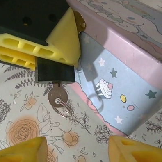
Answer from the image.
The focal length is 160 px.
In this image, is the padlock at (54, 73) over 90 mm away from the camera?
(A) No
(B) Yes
B
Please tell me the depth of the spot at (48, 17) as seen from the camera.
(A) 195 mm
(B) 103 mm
B
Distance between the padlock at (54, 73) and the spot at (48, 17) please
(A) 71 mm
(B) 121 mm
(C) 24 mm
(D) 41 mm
D
